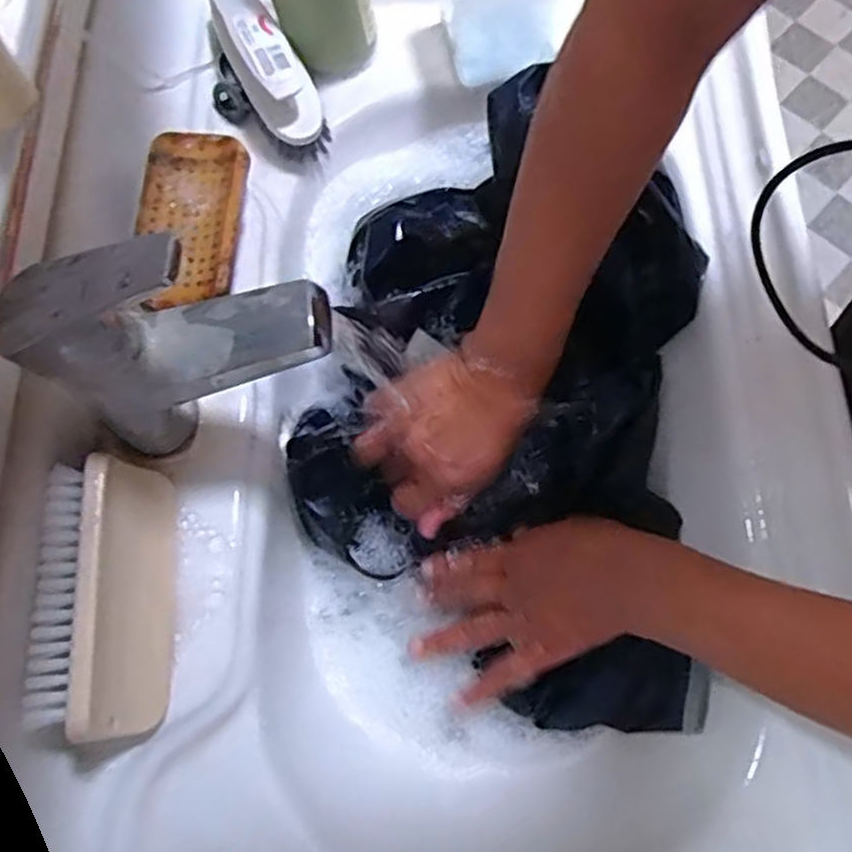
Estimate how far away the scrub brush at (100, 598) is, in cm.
38.5
